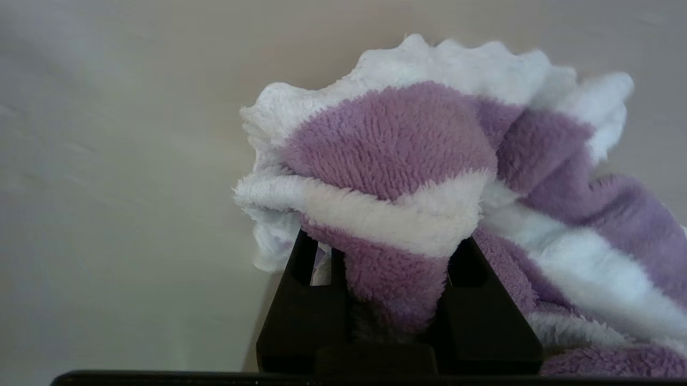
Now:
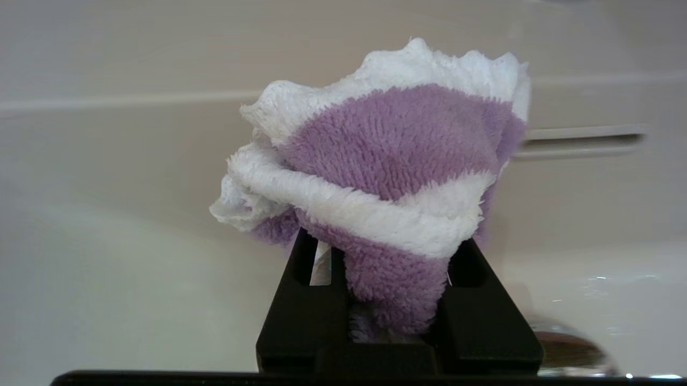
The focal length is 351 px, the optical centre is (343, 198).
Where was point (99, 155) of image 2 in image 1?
[245, 59]
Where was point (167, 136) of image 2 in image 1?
[351, 37]
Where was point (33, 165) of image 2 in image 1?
[154, 67]
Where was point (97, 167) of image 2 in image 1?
[237, 78]
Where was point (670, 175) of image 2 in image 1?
out of view
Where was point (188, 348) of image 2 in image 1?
hidden
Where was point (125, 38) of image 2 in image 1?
out of view
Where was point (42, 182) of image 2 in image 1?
[162, 93]
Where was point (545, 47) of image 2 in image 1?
out of view
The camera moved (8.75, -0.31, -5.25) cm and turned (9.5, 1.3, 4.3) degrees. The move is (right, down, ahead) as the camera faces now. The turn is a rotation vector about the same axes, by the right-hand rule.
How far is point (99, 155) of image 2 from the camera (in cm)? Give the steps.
In image 1: (245, 59)
Lens distortion: small
With the camera's turn undone = (245, 59) rotated by (-9.5, -1.3, -4.3) degrees = (234, 130)
Parallax in x = 234 - 99 = 135 px
Pixels from centre = 234 - 343 = -109 px
Depth = (focal length * move right - pixels from centre * move ahead) / parallax = (351 * 8.75 - (-109) * (-5.25)) / 135 = (3071.25 - 572.25) / 135 = 2499 / 135 = 18.5 cm
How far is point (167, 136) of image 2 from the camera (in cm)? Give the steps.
In image 1: (351, 37)
Lens distortion: small
With the camera's turn undone = (351, 37) rotated by (-9.5, -1.3, -4.3) degrees = (334, 103)
Parallax in x = 334 - 167 = 167 px
Pixels from centre = 334 - 343 = -9 px
Depth = (focal length * move right - pixels from centre * move ahead) / parallax = (351 * 8.75 - (-9) * (-5.25)) / 167 = (3071.25 - 47.25) / 167 = 3024 / 167 = 18.1 cm
